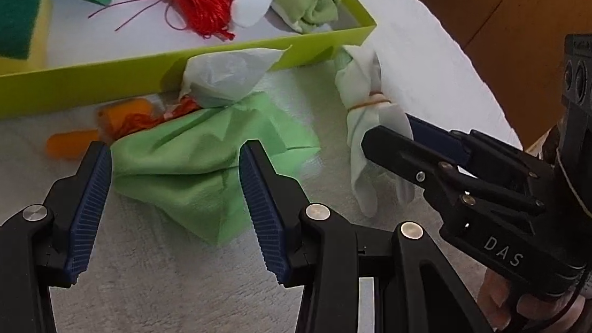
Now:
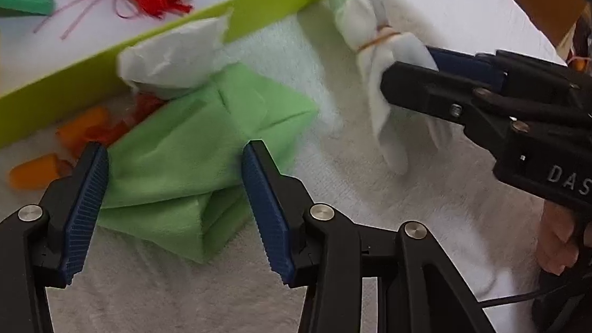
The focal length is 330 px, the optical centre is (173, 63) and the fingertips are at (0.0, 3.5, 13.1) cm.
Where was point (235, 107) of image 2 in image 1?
[254, 127]
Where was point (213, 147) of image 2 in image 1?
[232, 152]
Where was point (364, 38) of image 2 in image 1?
[358, 99]
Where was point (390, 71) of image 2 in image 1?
[372, 132]
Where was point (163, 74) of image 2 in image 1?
[224, 83]
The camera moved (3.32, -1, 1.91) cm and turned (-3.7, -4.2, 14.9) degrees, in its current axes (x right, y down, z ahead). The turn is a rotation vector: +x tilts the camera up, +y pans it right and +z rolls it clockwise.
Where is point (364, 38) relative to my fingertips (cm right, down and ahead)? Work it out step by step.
Same point in image 1: (358, 99)
Lens distortion: too large to triangulate
Estimated depth ≈ 13.5 cm
Right of the camera ≈ 8.9 cm
Down from the camera ≈ -1.2 cm
Offset = (right, down, depth) − fingertips = (8.9, -1.2, 13.5) − (0.0, 3.5, 13.1) = (8.9, -4.7, 0.4) cm
Between the fingers? no
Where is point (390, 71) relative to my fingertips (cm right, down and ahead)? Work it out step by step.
Same point in image 1: (372, 132)
Lens distortion: too large to triangulate
Estimated depth ≈ 11.9 cm
Right of the camera ≈ 9.2 cm
Down from the camera ≈ 0.3 cm
Offset = (right, down, depth) − fingertips = (9.2, 0.3, 11.9) − (0.0, 3.5, 13.1) = (9.2, -3.2, -1.2) cm
Between the fingers? no
